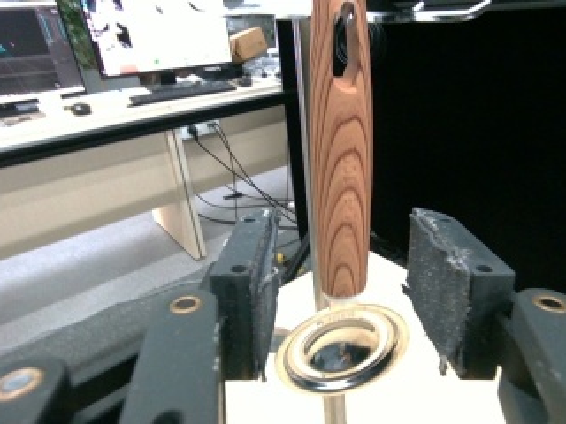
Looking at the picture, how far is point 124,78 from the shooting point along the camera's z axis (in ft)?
5.329

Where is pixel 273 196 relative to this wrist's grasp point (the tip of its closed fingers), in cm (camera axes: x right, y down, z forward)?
(-6.6, -8.7, 190.9)

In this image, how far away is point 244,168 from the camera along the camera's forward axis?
1.724m

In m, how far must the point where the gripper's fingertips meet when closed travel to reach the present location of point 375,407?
0.384

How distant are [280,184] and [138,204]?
29.52 inches

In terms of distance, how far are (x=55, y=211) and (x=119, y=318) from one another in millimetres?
443

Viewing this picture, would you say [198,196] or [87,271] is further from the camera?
[198,196]

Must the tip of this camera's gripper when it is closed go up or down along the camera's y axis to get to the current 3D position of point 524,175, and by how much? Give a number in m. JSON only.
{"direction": "up", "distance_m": 0.099}

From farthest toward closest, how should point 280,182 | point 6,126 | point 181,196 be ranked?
point 280,182 → point 181,196 → point 6,126

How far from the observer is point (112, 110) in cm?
134.8

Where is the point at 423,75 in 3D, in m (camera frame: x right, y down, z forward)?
(0.394, -0.385, 1.045)

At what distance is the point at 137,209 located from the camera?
1529 mm

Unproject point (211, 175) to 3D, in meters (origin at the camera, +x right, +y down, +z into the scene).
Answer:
(-0.297, -0.153, 1.641)

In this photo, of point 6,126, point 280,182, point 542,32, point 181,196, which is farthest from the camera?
point 280,182

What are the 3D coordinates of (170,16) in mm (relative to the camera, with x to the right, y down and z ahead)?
(-452, -792, 1586)

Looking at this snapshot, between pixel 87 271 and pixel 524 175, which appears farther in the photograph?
pixel 87 271

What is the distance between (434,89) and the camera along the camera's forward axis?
1.034 metres

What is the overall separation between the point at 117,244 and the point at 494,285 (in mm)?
2044

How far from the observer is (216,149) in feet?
5.268

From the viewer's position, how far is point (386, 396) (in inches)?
17.00

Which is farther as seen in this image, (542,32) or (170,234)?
(170,234)

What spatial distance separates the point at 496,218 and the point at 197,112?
887mm

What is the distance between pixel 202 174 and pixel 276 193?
1.646ft

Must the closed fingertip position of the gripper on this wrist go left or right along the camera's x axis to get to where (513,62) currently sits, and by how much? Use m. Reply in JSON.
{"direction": "right", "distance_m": 0.527}

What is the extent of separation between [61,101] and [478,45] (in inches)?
56.07

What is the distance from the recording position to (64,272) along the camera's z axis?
69.05 inches

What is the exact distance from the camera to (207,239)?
1.885 m
